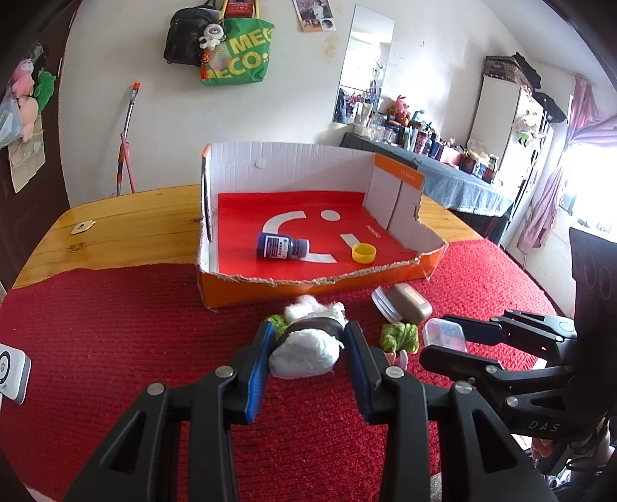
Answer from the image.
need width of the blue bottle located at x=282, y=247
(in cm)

2.7 centimetres

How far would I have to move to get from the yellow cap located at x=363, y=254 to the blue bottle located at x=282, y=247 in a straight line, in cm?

11.1 centimetres

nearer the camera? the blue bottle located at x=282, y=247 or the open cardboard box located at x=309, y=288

the open cardboard box

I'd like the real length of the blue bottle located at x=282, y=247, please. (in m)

0.058 metres

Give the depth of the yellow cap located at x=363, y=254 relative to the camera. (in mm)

302 millimetres

